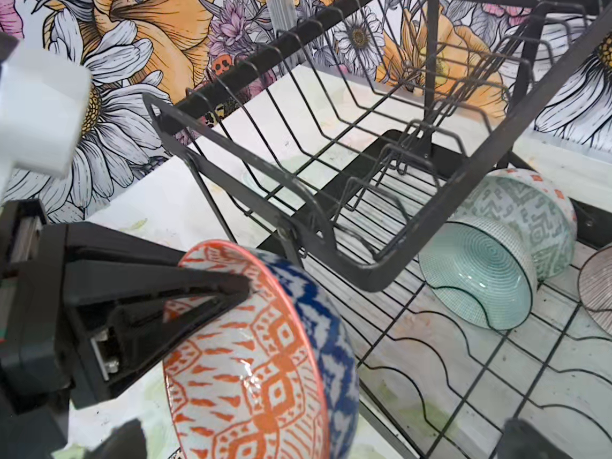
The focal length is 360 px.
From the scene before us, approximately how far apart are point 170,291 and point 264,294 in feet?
0.150

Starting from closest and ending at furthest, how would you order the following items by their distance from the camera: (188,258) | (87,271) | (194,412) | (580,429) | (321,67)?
(87,271) → (188,258) → (194,412) → (580,429) → (321,67)

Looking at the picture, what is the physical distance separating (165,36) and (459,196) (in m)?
0.668

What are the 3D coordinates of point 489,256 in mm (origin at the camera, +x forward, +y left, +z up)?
(348, -184, -26)

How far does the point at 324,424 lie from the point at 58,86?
4.80 inches

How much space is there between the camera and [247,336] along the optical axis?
0.202 metres

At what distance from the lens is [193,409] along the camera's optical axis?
19.6 centimetres

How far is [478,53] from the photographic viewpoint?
0.537m

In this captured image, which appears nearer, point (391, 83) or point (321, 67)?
point (391, 83)

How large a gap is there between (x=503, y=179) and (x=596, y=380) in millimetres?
181

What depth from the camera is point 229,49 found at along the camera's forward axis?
75.4 centimetres

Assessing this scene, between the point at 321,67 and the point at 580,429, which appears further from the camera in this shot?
the point at 321,67

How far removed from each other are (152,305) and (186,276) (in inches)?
1.00

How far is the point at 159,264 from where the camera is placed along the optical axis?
0.548ft

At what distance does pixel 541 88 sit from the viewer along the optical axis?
0.189 m

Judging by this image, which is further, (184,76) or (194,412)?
(184,76)

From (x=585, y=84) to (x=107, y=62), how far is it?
71.7cm

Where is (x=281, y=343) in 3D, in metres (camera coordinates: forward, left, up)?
(0.196, 0.013, -0.059)

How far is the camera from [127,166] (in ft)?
2.338

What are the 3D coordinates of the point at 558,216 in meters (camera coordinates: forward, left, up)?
(0.306, -0.223, 0.010)

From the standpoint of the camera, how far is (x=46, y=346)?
121 mm

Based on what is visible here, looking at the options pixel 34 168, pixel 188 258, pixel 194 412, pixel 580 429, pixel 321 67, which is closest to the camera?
pixel 34 168

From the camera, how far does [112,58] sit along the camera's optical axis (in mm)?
622
